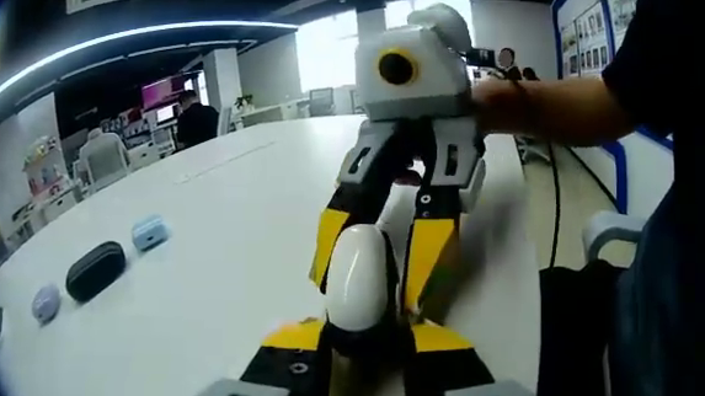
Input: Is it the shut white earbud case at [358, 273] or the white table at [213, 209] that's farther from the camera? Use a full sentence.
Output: Between the shut white earbud case at [358, 273] and the white table at [213, 209], the one lying at greater depth is the white table.
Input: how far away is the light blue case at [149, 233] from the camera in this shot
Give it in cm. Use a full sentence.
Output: Looking through the camera, the light blue case at [149, 233] is about 21.1 cm away.
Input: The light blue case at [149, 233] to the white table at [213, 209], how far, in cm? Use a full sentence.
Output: The segment joining the light blue case at [149, 233] and the white table at [213, 209] has a length of 9.4 cm.
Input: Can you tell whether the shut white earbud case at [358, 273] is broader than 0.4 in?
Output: Yes.
